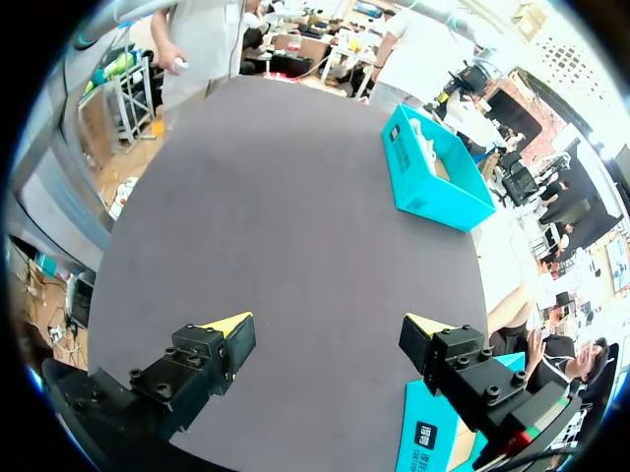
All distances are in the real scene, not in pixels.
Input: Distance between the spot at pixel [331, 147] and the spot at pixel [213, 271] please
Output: roughly 17.3 inches
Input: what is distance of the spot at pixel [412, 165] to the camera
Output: roughly 18.0 inches
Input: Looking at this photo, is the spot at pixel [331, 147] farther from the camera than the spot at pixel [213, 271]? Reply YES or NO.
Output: YES
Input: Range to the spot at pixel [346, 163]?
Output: roughly 20.6 inches
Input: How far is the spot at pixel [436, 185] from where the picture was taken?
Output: roughly 16.2 inches
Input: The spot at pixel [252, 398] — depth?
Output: roughly 9.4 inches
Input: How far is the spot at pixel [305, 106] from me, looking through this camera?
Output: roughly 24.0 inches
